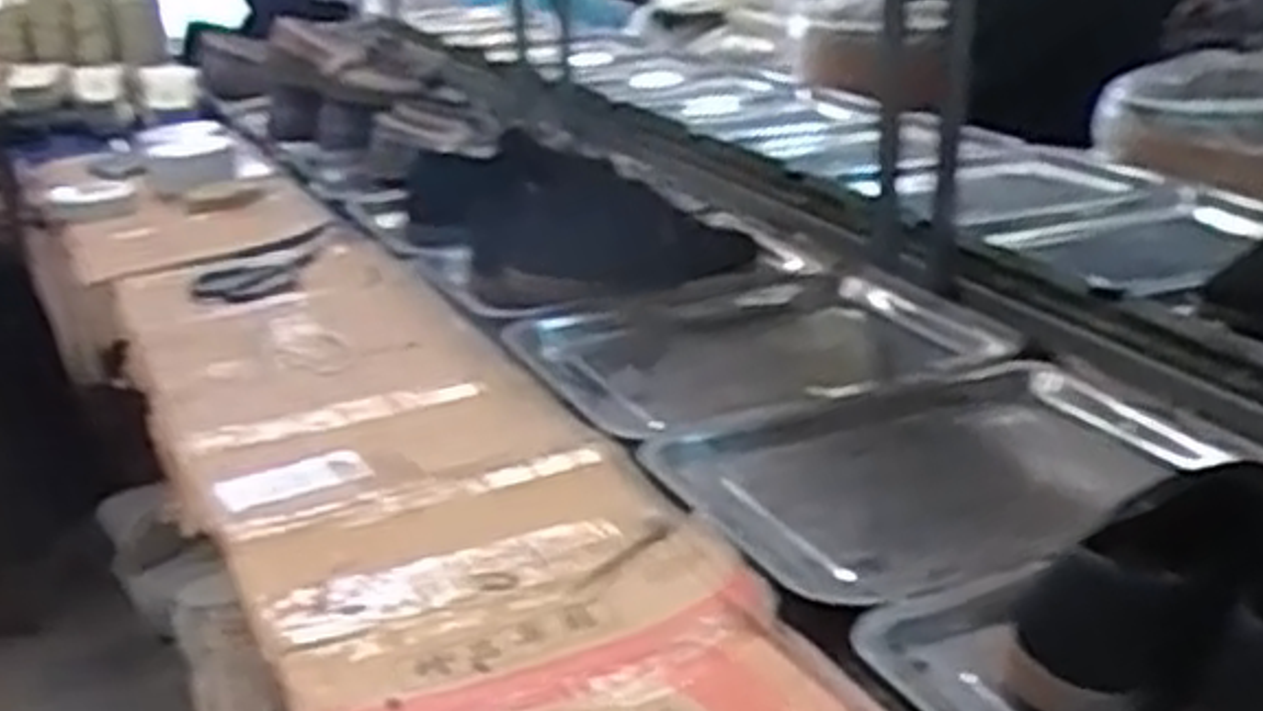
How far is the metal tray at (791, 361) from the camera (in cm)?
116.9
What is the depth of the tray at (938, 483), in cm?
96.6
